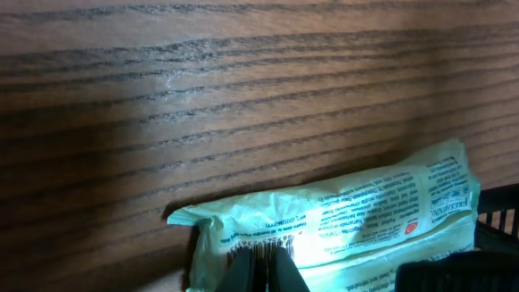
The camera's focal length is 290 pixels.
Prompt: Please state the horizontal and vertical adjustment that aligns the gripper's axis with the green packet at x=370, y=220.
a: left: 4.2 centimetres; up: 0.8 centimetres
b: right: 4.2 centimetres; up: 0.8 centimetres
Response: b: right: 4.2 centimetres; up: 0.8 centimetres

Prompt: From the tips of the fingers, how far forward along the approach axis is the green packet at x=370, y=220?
Response: 1.3 centimetres

